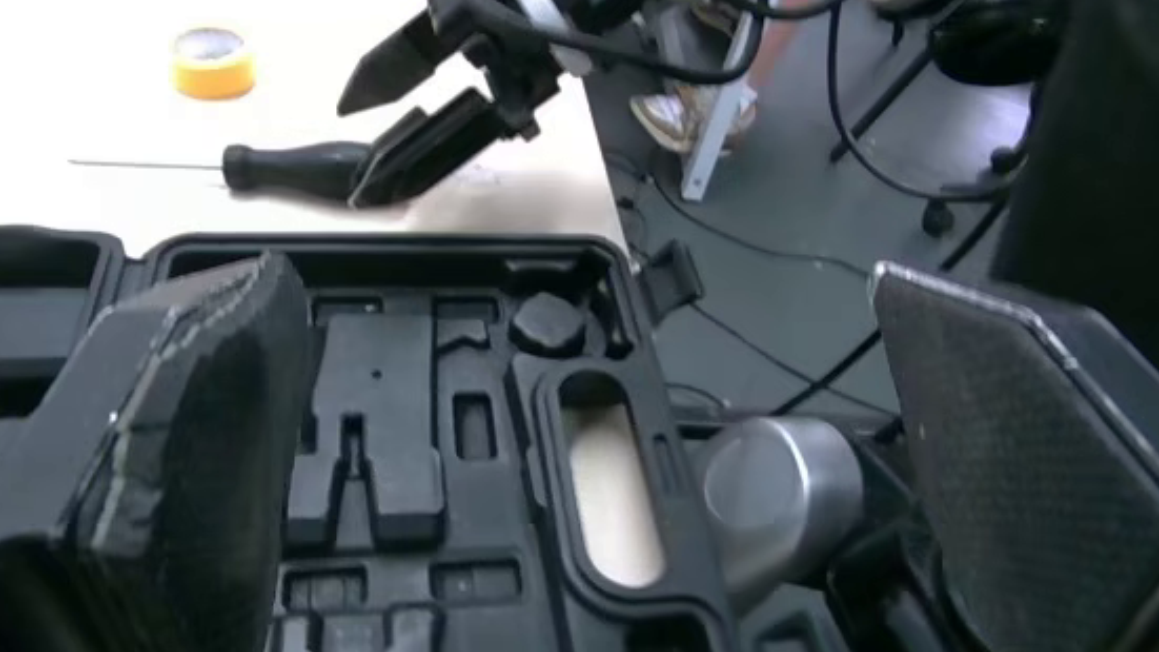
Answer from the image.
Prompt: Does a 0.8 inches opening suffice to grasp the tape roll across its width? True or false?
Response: False.

